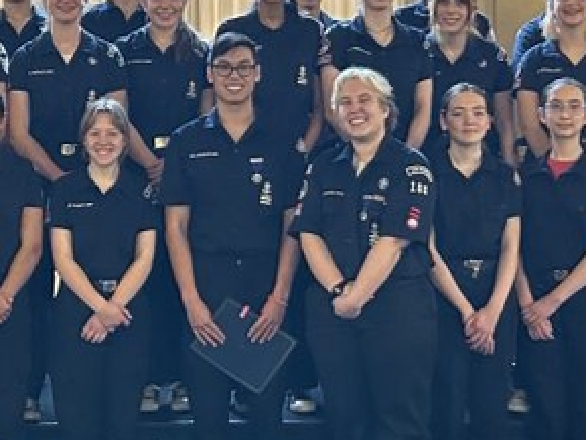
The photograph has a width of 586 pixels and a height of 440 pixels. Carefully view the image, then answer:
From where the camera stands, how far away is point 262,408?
14.5ft

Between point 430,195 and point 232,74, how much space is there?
0.71 m

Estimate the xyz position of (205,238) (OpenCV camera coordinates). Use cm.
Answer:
(-27, 6, 427)

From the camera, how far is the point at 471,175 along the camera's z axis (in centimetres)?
431

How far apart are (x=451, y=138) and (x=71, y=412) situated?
144cm

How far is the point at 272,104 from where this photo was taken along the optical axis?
15.4 feet

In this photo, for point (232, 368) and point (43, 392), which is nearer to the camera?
point (232, 368)

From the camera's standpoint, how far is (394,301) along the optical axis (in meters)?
4.09

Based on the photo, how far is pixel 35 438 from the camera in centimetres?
450

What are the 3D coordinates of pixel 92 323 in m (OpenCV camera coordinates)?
(-0.61, 0.31, 4.15)

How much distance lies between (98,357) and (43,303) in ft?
1.29

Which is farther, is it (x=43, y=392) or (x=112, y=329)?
(x=43, y=392)

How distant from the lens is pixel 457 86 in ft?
14.7

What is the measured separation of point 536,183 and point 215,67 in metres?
1.08

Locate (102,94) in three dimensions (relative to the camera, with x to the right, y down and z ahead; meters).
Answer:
(-0.64, -0.42, 4.61)

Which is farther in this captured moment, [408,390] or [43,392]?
[43,392]

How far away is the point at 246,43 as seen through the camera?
4.25m

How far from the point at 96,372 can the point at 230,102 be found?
3.04 ft

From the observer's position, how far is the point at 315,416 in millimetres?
4668

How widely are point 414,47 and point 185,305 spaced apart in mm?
1216

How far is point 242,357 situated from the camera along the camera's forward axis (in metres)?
4.24
